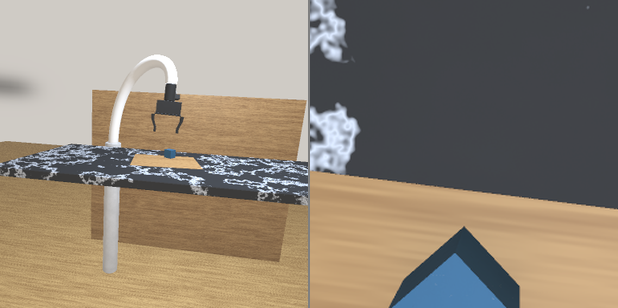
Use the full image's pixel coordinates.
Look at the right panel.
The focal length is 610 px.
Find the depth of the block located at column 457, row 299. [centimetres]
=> 24.2 centimetres
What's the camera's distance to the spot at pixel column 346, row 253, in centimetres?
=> 28.4 centimetres
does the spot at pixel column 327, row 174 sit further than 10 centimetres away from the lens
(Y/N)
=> Y
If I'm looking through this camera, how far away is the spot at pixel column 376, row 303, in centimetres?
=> 28.6 centimetres
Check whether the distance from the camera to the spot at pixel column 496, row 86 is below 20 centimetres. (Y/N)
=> N
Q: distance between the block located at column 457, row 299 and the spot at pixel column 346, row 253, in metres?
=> 0.066 metres
